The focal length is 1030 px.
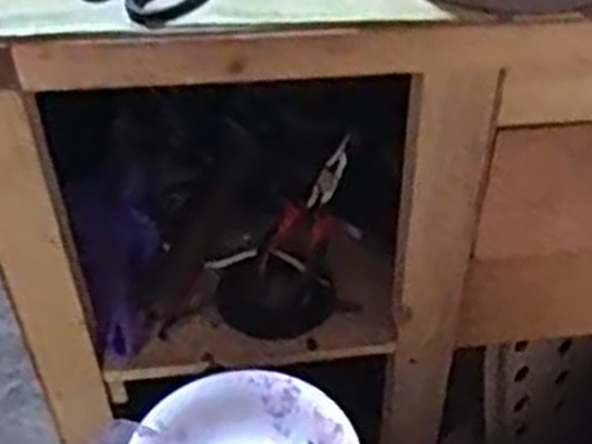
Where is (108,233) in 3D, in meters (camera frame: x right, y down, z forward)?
(-0.142, 0.010, 0.819)

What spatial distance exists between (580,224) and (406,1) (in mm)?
250

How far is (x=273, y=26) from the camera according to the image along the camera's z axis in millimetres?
616

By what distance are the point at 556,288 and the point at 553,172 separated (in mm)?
166

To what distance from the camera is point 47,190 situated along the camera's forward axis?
705 mm

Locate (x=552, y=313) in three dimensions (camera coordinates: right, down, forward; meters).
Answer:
(0.232, 0.083, 0.902)

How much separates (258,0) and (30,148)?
0.171m

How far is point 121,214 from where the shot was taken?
0.817 m

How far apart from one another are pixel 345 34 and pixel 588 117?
0.179 meters

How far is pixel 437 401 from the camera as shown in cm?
89.6

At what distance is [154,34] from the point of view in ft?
2.011

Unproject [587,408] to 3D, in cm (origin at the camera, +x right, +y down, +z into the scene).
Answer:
(30.9, 19.8, 105.1)

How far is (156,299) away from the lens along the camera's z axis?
34.36 inches

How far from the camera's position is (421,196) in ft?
2.390

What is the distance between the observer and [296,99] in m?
0.823

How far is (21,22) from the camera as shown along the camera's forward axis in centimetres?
60.9
